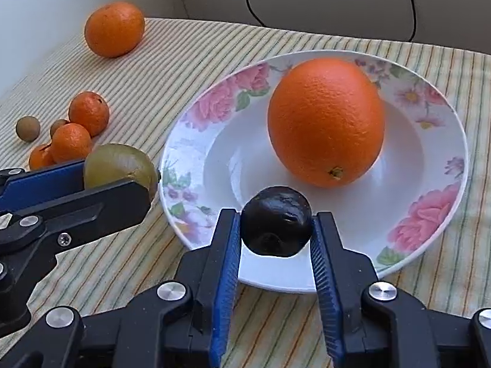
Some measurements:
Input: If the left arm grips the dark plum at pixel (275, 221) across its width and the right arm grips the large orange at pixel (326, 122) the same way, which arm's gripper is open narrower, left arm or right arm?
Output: Left arm.
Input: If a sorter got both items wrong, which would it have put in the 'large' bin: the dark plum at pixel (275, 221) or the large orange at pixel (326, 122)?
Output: The dark plum.
